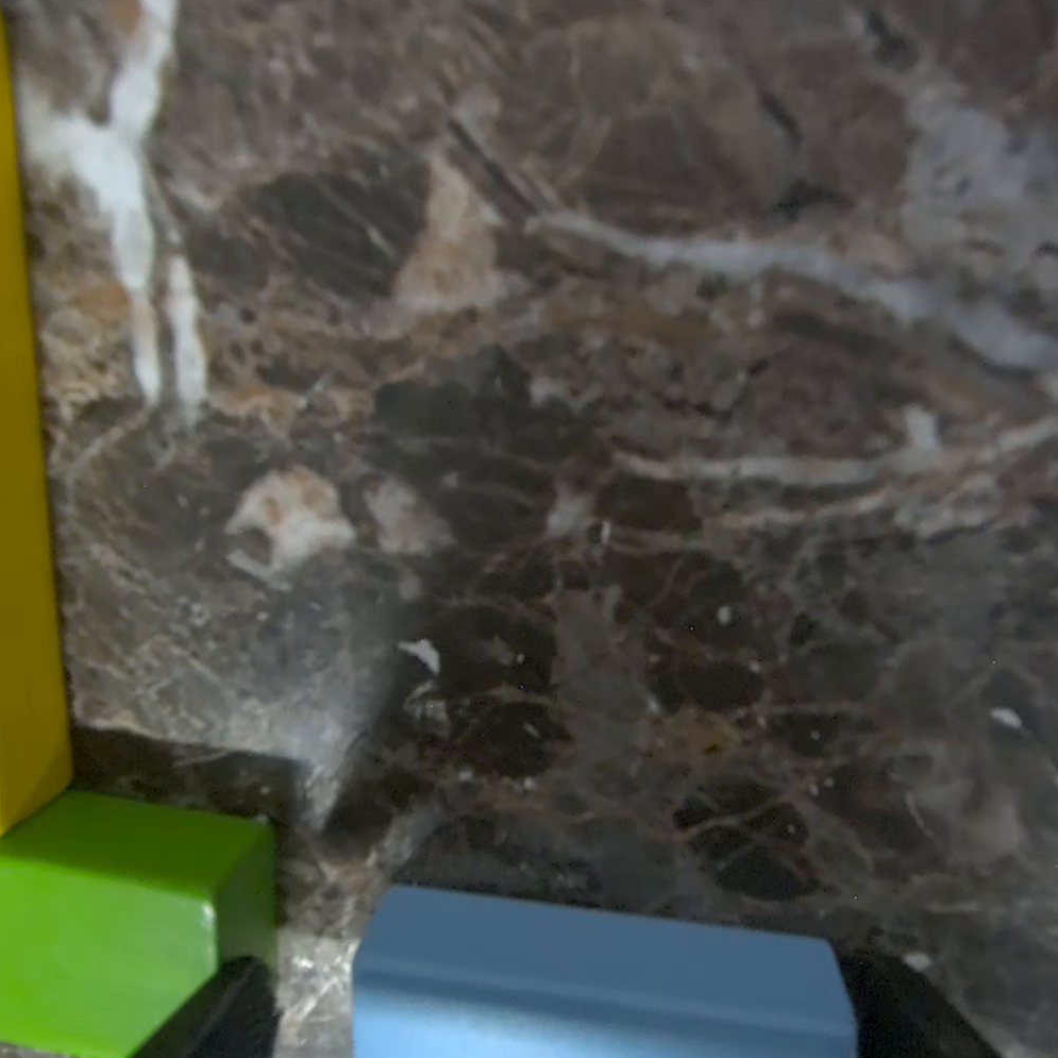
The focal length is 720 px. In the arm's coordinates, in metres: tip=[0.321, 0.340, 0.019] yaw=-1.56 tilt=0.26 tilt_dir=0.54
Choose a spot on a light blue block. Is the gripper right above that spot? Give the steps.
Light blue block: pixel (597, 1042)
Spot straight below the gripper: (563, 984)
Offset right in the image ≈ 0.006 m
Offset up in the image ≈ 0.007 m, after correcting for the viewing angle (in raw pixels, the point is below the landing spot)
Image right, in the arm's axes = (cos(yaw), sin(yaw)) = (cos(-1.56), sin(-1.56)) = (0.011, -1.000)
Image up, in the arm's axes = (-sin(yaw), cos(yaw)) = (1.000, 0.011)
Move = offset right × image right + offset up × image up = 0.006 × (0.011, -1.000) + 0.007 × (1.000, 0.011) = (0.007, -0.006) m
Goal = tip + move = (0.321, 0.340) + (0.007, -0.006) = (0.328, 0.334) m
Length of the move = √(0.007² + (-0.006)²) = 0.009 m
Lined up (within 0.02 m)? 0.009 < 0.02, so yes
